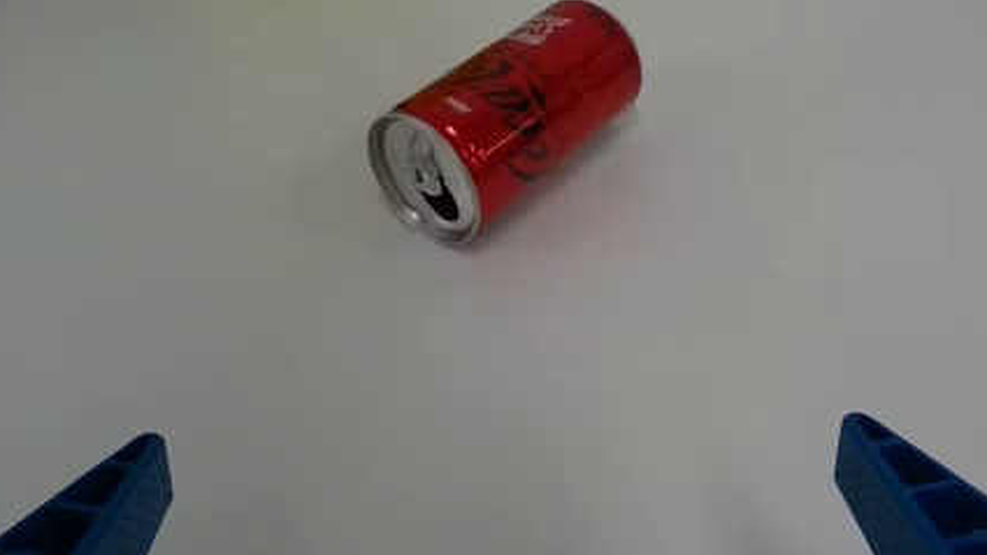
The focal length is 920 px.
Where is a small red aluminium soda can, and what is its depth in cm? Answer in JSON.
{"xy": [456, 156], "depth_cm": 29.7}
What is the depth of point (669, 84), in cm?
40.2
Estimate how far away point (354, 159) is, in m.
0.370
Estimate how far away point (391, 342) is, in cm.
29.2
